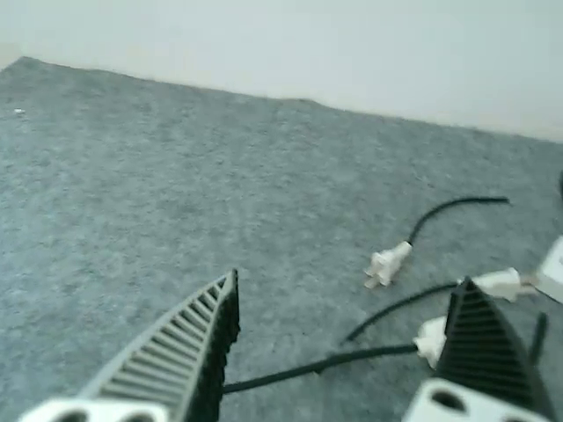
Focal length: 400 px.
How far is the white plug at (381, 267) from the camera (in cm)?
31.0
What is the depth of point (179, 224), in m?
0.331
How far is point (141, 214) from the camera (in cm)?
33.8
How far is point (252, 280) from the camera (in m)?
0.296
